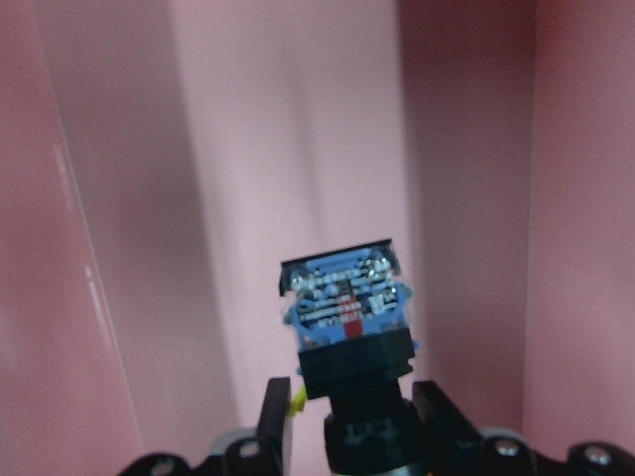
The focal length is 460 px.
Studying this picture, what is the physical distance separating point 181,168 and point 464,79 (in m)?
0.151

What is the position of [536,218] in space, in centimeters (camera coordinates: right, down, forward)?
(11.5, -1.0, 24.5)

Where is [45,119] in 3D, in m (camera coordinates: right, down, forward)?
(-0.130, -0.056, 0.217)

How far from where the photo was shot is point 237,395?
0.275 metres

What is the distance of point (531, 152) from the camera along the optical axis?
0.241m

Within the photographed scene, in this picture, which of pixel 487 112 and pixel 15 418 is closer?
pixel 15 418

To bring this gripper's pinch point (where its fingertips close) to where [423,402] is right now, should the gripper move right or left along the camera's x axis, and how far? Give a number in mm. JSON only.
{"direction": "right", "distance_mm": 19}

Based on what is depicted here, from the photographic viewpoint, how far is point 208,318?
0.261 meters

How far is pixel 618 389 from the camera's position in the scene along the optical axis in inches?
7.99

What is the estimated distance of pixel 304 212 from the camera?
0.811 feet

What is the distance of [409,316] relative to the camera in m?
0.264

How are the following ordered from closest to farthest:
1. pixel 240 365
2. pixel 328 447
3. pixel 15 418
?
1. pixel 328 447
2. pixel 15 418
3. pixel 240 365

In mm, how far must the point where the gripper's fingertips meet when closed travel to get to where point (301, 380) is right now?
115

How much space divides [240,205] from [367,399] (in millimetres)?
146

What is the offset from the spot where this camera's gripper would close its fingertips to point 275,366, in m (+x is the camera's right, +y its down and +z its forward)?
(-0.038, 0.018, 0.110)

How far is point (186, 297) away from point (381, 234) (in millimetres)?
114

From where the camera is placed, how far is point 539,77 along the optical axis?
0.228 meters

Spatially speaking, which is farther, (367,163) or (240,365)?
(240,365)

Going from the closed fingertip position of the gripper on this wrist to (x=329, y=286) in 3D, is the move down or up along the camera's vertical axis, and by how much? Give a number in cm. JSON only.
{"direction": "up", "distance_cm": 4.5}

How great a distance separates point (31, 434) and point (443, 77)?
0.789ft

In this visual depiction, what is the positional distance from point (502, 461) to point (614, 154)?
14.7 centimetres

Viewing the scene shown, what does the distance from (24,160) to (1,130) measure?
0.052ft

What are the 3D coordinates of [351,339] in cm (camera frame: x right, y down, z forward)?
(0.9, 2.7, 12.3)

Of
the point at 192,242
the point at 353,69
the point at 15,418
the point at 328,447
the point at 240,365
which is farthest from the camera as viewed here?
the point at 240,365

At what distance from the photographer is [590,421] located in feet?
0.729

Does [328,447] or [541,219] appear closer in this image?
[328,447]

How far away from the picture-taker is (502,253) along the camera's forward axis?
25.6 centimetres
